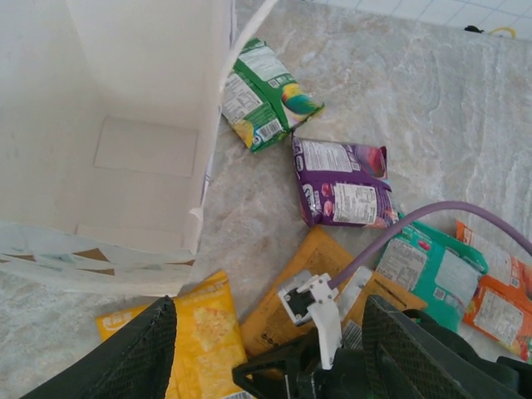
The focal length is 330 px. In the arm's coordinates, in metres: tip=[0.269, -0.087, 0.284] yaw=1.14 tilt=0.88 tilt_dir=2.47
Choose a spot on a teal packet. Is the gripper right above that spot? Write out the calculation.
Teal packet: pixel (438, 268)
Where the gripper would land: (197, 321)
Error right in the picture ~ 0.293 m
Error up in the picture ~ 0.062 m
Picture right, in the arm's axes = (cos(yaw), sin(yaw)) = (cos(1.14), sin(1.14)) = (0.418, 0.909)
Picture up, in the arm's axes = (-sin(yaw), cos(yaw)) = (-0.909, 0.418)
Move = error right * picture right + error up * picture up = 0.293 * (0.418, 0.909) + 0.062 * (-0.909, 0.418) = (0.066, 0.292) m
Goal = tip + move = (0.269, -0.087) + (0.066, 0.292) = (0.335, 0.205) m
Distance to move = sqrt(0.066**2 + 0.292**2) = 0.299 m
Lined up (within 0.02 m)? 0.299 >= 0.02, so no
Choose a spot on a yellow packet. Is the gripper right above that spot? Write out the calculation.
Yellow packet: pixel (209, 348)
Where the gripper would land: (197, 321)
Error right in the picture ~ 0.014 m
Error up in the picture ~ -0.026 m
Picture right, in the arm's axes = (cos(yaw), sin(yaw)) = (cos(1.14), sin(1.14)) = (0.418, 0.909)
Picture up, in the arm's axes = (-sin(yaw), cos(yaw)) = (-0.909, 0.418)
Move = error right * picture right + error up * picture up = 0.014 * (0.418, 0.909) + (-0.026) * (-0.909, 0.418) = (0.029, 0.002) m
Goal = tip + move = (0.269, -0.087) + (0.029, 0.002) = (0.298, -0.085) m
Distance to move = sqrt(0.029**2 + 0.002**2) = 0.029 m
Lined up (within 0.02 m)? 0.029 >= 0.02, so no
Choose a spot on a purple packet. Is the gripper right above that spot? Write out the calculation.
Purple packet: pixel (344, 184)
Where the gripper would land: (197, 321)
Error right in the picture ~ 0.168 m
Error up in the picture ~ 0.160 m
Picture right, in the arm's axes = (cos(yaw), sin(yaw)) = (cos(1.14), sin(1.14)) = (0.418, 0.909)
Picture up, in the arm's axes = (-sin(yaw), cos(yaw)) = (-0.909, 0.418)
Move = error right * picture right + error up * picture up = 0.168 * (0.418, 0.909) + 0.160 * (-0.909, 0.418) = (-0.075, 0.220) m
Goal = tip + move = (0.269, -0.087) + (-0.075, 0.220) = (0.194, 0.133) m
Distance to move = sqrt((-0.075)**2 + 0.220**2) = 0.232 m
Lined up (within 0.02 m)? 0.232 >= 0.02, so no
